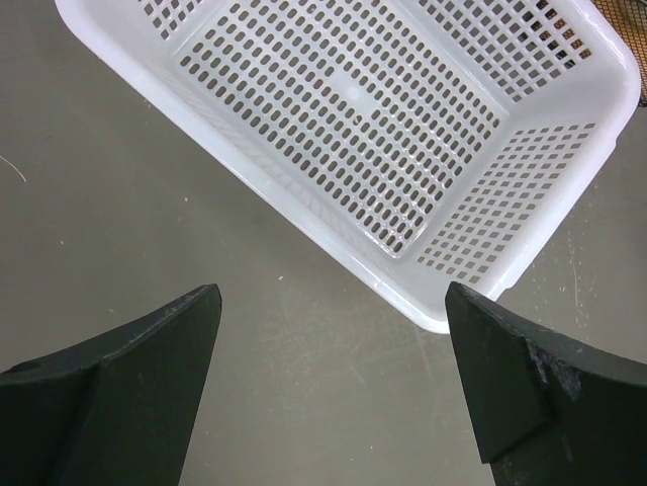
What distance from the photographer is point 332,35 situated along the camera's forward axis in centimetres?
35.3

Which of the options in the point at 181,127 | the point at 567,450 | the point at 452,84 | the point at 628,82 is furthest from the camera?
the point at 452,84

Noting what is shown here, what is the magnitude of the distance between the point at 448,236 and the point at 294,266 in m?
0.14

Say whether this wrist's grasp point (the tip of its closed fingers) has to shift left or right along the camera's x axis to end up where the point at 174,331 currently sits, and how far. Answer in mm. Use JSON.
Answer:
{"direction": "left", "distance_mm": 43}

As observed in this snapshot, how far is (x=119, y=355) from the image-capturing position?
82 millimetres

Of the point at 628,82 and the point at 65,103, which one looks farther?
the point at 65,103

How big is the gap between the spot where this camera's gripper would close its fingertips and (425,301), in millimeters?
153

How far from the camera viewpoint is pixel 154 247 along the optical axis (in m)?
0.34

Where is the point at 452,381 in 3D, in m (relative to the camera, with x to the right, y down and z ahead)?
(0.122, 0.136, 0.389)

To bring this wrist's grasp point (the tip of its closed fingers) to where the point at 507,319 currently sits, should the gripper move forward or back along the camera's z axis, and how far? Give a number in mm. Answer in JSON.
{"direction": "back", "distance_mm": 45}

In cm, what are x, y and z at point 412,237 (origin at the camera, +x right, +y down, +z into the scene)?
(8.0, -0.6, 37.5)

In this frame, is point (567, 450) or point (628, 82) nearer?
point (567, 450)

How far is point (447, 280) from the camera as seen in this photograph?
31.2 centimetres

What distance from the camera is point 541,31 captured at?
11.99 inches

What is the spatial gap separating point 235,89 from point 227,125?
38 millimetres

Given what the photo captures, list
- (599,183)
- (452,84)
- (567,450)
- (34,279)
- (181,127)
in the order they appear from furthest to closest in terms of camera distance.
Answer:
1. (599,183)
2. (452,84)
3. (34,279)
4. (181,127)
5. (567,450)

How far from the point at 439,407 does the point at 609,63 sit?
329 millimetres

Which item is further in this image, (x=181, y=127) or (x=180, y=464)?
(x=181, y=127)

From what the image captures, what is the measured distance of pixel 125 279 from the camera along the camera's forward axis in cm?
33.3

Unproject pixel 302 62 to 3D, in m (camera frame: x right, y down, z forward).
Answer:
(-0.023, -0.160, 0.348)

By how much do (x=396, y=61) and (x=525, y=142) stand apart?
0.14 m

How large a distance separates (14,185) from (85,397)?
33.3cm

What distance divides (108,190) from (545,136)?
37.4 centimetres

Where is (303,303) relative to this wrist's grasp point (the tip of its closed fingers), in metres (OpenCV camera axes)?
(-0.024, 0.035, 0.211)

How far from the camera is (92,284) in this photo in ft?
1.08

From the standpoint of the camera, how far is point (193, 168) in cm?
34.1

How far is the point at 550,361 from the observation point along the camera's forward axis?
7.8 cm
